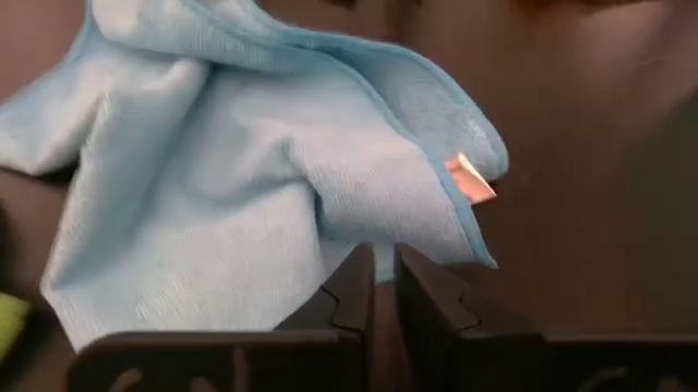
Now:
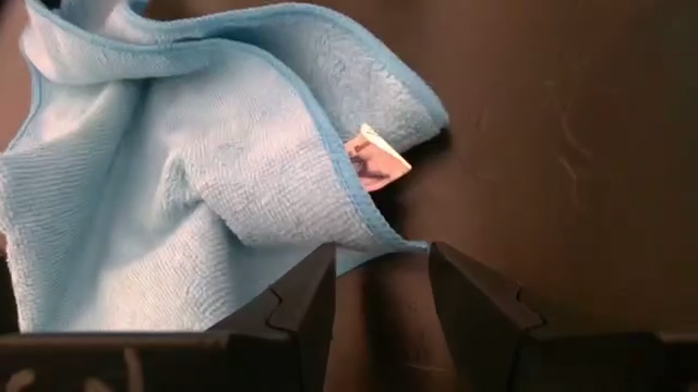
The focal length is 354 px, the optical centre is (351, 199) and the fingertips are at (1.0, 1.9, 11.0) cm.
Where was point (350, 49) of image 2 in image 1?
[437, 96]
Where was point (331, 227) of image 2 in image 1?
[431, 225]
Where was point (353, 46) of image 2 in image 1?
[442, 94]
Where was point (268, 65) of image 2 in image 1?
[360, 88]
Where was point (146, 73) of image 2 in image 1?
[239, 61]
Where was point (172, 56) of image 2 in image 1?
[276, 55]
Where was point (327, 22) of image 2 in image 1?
[425, 71]
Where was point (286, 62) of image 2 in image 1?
[377, 90]
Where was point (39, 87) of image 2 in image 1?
[87, 39]
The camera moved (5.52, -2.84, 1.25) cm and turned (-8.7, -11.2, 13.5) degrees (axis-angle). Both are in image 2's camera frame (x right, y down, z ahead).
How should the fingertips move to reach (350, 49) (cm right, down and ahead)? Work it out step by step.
Match in image 1: (437, 96)
Lens distortion: small
Corrected for the turn = (437, 96) rotated by (8.7, 11.2, -13.5) degrees = (485, -3)
Shift in x = 485 - 350 = 135 px
Pixels from centre = 485 - 351 = 134 px
Depth = (focal length * move right - pixels from centre * move ahead) / shift = (354 * 5.52 - 134 * 1.25) / 135 = (1954.08 - 167.5) / 135 = 1786.58 / 135 = 13.2 cm
Right of the camera = (x - centre x) * depth / focal length = (350 - 351) * 13.2 / 354 = 0.0 cm
Down from the camera = (y - centre y) * depth / focal length = (49 - 199) * 13.2 / 354 = -5.6 cm
From the fingertips = (right, down, depth) - fingertips = (0.0, -5.6, 13.2) - (1.0, 1.9, 11.0) = (-1.0, -7.5, 2.2) cm
Would closing now pinch that exact spot? no
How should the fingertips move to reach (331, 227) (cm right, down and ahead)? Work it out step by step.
Match in image 1: (431, 225)
Lens distortion: small
Corrected for the turn = (431, 225) rotated by (8.7, 11.2, -13.5) degrees = (506, 142)
Shift in x = 506 - 331 = 175 px
Pixels from centre = 506 - 351 = 155 px
Depth = (focal length * move right - pixels from centre * move ahead) / shift = (354 * 5.52 - 155 * 1.25) / 175 = (1954.08 - 193.75) / 175 = 1760.33 / 175 = 10.1 cm
Right of the camera = (x - centre x) * depth / focal length = (331 - 351) * 10.1 / 354 = -0.6 cm
Down from the camera = (y - centre y) * depth / focal length = (227 - 199) * 10.1 / 354 = 0.8 cm
From the fingertips = (right, down, depth) - fingertips = (-0.6, 0.8, 10.1) - (1.0, 1.9, 11.0) = (-1.6, -1.1, -0.9) cm
Would closing now pinch that exact spot? maybe
